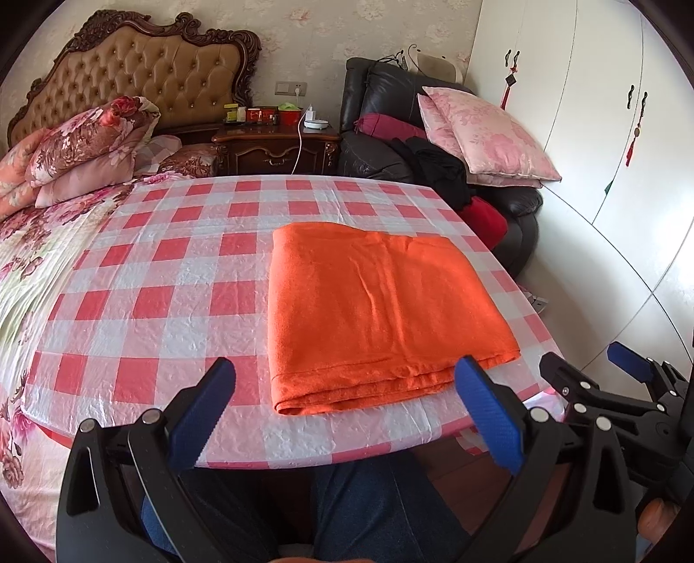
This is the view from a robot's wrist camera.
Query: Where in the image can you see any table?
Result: (152, 282)
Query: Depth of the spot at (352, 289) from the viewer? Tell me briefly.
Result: From the lens, the spot at (352, 289) is about 32.2cm away.
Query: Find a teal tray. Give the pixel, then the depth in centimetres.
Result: I can't see the teal tray here.
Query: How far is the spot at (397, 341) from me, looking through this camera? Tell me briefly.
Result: The camera sees the spot at (397, 341) at a depth of 28.6cm.
